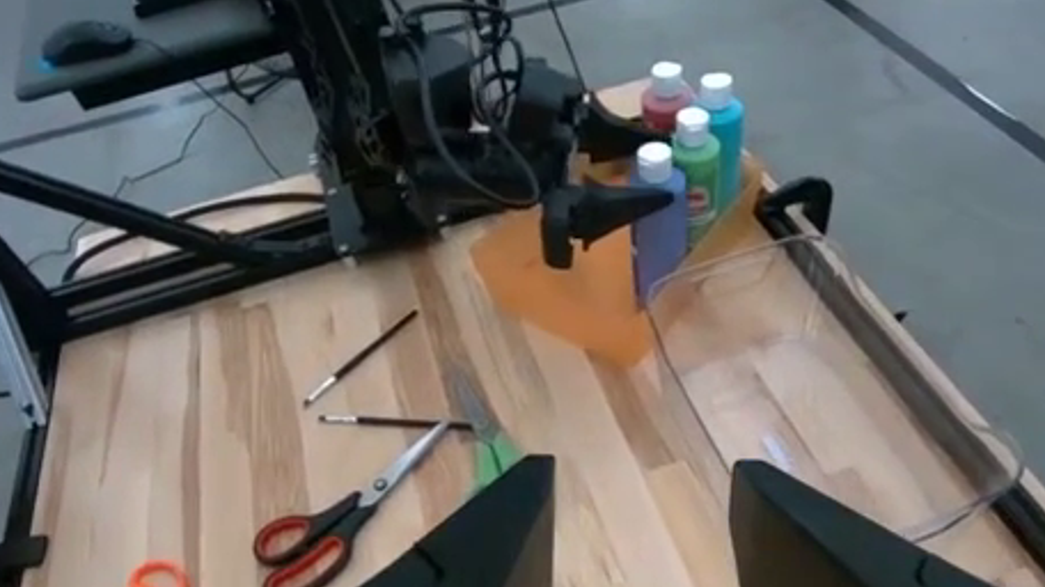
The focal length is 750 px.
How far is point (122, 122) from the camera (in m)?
2.75
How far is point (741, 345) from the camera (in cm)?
67.8
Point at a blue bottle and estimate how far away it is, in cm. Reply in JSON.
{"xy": [720, 104], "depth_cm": 66.6}
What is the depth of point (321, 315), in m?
0.76
